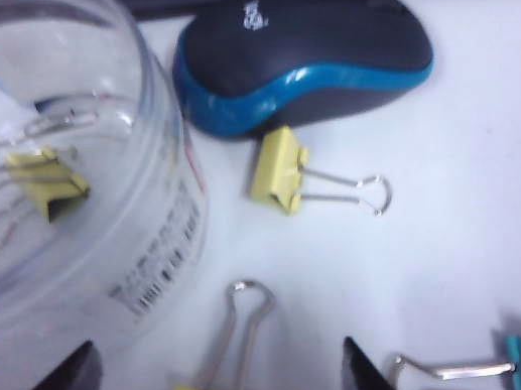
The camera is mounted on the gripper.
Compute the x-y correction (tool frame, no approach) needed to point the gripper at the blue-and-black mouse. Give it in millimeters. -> 18 millimeters to the right and 36 millimeters up
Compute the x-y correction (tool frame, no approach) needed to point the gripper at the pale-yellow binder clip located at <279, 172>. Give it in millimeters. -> 12 millimeters to the right and 2 millimeters up
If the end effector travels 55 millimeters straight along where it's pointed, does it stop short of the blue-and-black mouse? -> yes
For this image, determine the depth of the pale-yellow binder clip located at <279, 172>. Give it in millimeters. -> 150 millimeters
